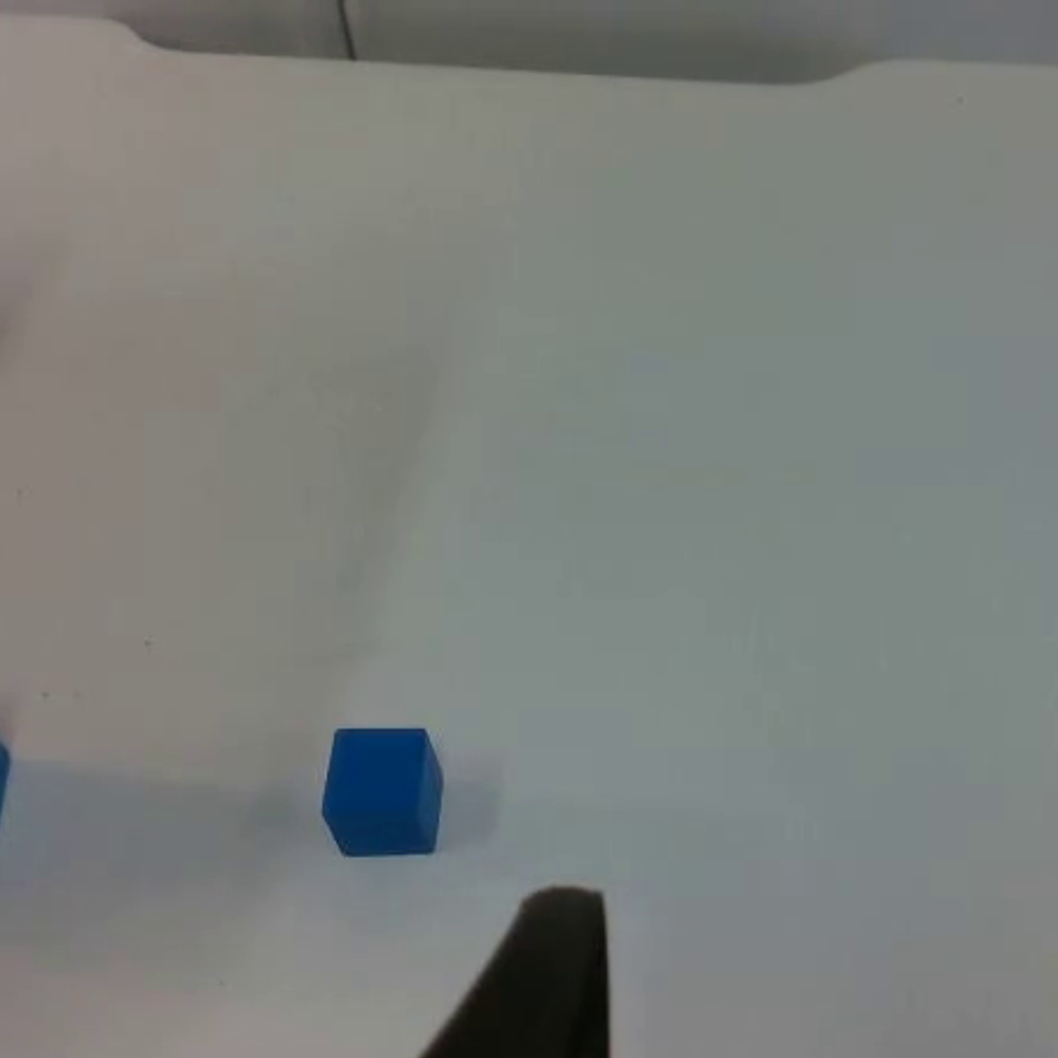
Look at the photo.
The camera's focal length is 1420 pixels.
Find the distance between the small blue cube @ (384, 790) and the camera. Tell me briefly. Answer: From the viewpoint of this photo, the small blue cube @ (384, 790) is 38.7 cm away.
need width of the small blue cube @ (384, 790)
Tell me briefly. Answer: To grasp the small blue cube @ (384, 790), the gripper must open about 3.3 cm.
